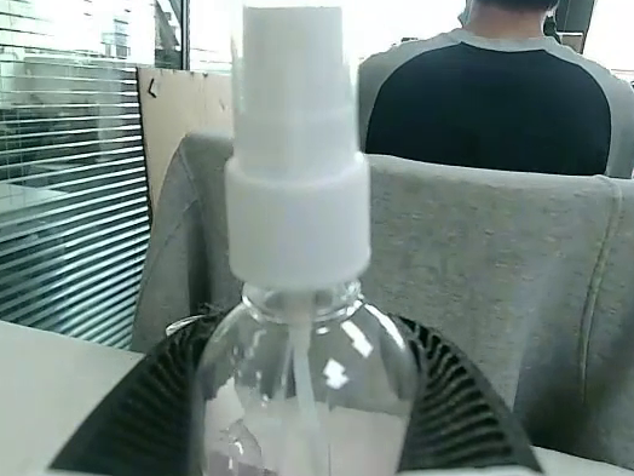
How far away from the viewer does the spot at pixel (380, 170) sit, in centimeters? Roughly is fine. 39 centimeters.
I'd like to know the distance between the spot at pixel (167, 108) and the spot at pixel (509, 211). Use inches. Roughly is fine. Close to 35 inches.
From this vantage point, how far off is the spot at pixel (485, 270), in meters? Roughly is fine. It's roughly 0.38 meters from the lens.
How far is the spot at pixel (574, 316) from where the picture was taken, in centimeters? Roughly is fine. Estimated at 38 centimeters.
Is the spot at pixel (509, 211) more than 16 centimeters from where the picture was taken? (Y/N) Y
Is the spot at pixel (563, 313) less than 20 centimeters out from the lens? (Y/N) N
